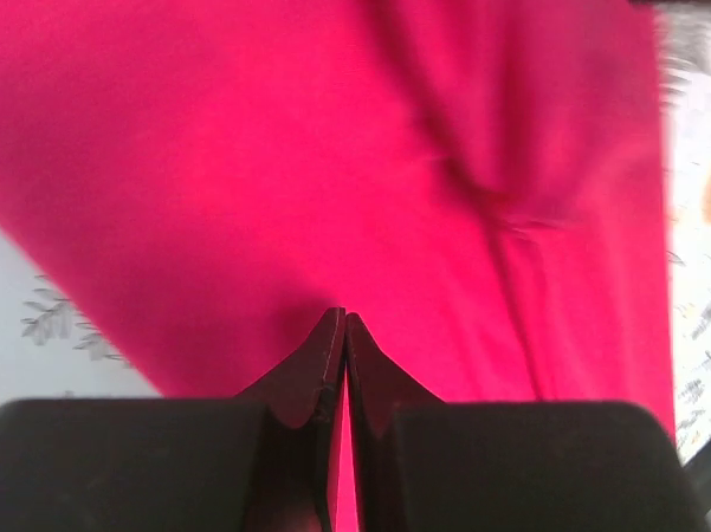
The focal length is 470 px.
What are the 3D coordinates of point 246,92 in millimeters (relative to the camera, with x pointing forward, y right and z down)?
(122, -29, -46)

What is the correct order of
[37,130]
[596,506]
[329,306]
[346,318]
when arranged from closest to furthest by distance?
1. [596,506]
2. [37,130]
3. [346,318]
4. [329,306]

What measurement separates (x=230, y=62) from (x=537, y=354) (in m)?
0.175

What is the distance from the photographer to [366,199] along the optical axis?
14.9 cm

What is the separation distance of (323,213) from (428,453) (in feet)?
0.384

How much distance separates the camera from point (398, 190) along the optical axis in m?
0.153

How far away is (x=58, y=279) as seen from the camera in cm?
11.8

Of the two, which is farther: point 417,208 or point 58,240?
point 417,208

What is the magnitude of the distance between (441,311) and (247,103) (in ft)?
0.339

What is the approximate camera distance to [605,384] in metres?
0.239

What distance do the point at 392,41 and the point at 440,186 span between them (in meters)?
0.050

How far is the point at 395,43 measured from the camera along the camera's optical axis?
0.424ft

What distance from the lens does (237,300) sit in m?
0.140

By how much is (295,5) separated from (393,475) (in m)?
0.120

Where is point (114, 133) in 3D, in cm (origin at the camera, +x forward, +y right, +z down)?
(11.1, -5.9, -3.2)

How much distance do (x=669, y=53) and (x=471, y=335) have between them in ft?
0.462

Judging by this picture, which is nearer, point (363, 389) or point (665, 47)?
point (363, 389)

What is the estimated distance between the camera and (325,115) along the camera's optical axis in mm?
133

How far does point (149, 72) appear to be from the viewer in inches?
4.34

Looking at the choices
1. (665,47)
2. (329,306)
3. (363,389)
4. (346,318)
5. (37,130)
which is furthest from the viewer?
(665,47)

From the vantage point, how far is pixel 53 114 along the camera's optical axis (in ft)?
0.343

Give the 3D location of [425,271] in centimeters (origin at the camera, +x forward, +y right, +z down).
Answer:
(16.9, 2.5, 0.2)

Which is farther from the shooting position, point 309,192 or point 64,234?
point 309,192
